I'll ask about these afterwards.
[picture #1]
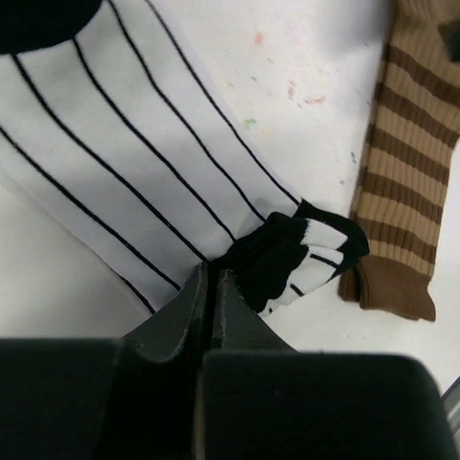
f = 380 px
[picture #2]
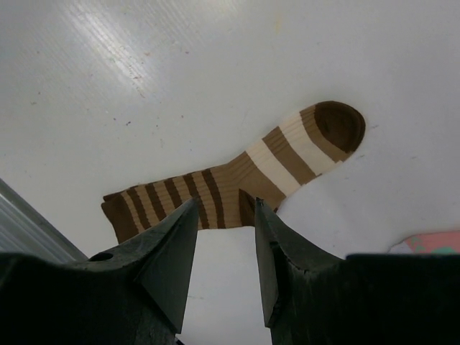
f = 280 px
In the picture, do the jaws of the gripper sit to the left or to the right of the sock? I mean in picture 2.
Left.
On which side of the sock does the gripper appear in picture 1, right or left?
Right.
